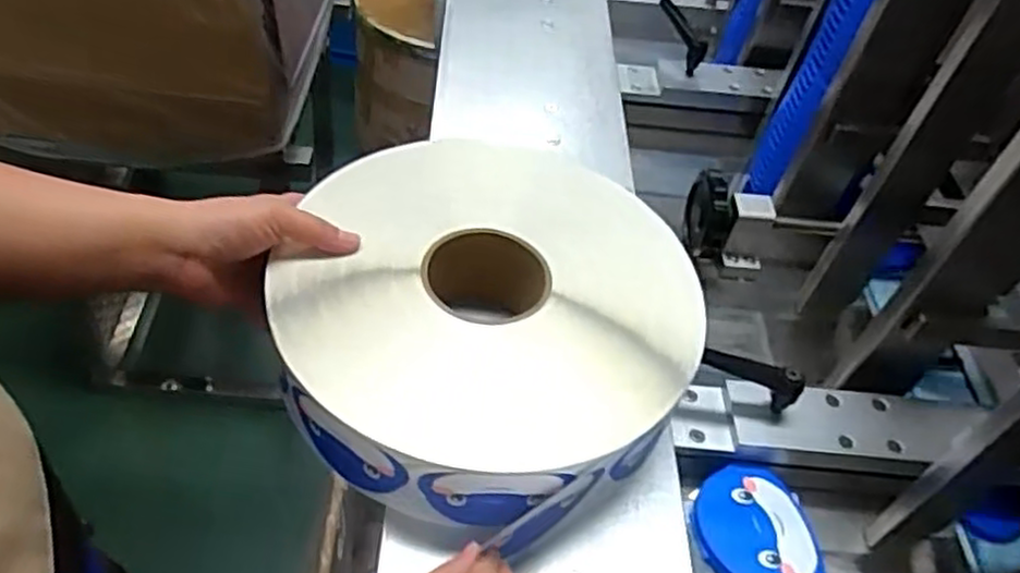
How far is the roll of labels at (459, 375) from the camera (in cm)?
50.3
